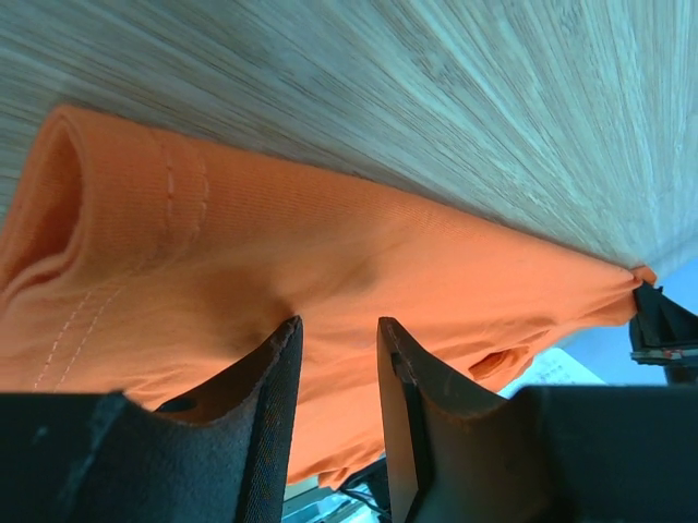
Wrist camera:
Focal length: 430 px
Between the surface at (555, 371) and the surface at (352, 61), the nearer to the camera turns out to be the surface at (352, 61).
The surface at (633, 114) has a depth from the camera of 157 mm.
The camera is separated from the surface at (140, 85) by 63 mm.
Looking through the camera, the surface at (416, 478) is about 69 mm away.
